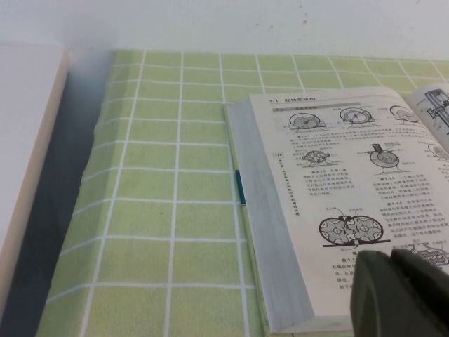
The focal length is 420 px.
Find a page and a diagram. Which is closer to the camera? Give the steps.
Page: at (429, 102), depth: about 45.3 cm
Diagram: at (345, 229), depth: about 30.6 cm
Compare the depths: 30.6 < 45.3
Closer: diagram
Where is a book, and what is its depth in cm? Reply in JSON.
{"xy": [342, 170], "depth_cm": 36.0}
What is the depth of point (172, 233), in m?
0.322
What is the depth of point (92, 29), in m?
0.558
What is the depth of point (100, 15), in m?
0.545
